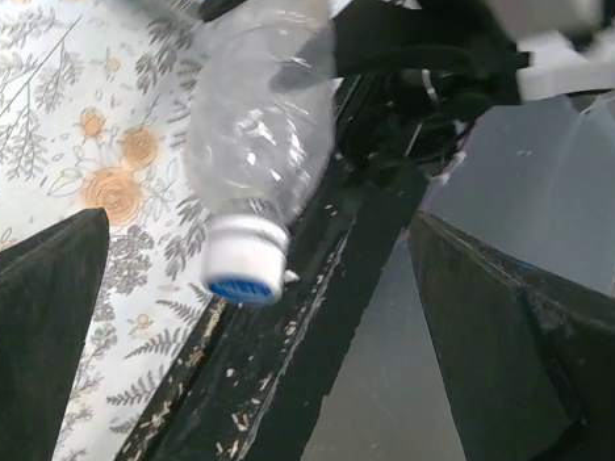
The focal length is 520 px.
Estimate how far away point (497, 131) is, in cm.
62.5
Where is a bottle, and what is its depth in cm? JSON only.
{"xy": [258, 146], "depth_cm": 19.7}
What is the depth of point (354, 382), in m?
0.461
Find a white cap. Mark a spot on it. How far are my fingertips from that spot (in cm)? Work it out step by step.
Where the fingertips would meet: pixel (259, 223), depth ≈ 14.9 cm
White cap: pixel (243, 271), depth ≈ 17.7 cm
Forward = object depth − fingertip depth = 17.7 − 14.9 = 2.8 cm
Right of the fingertips ≈ -0.6 cm
Down from the fingertips ≈ 2.0 cm
Straight-line distance = √(forward² + right² + down²) = √(2.8² + (-0.6)² + 2.0²) = 3.5 cm
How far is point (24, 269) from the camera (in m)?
0.098
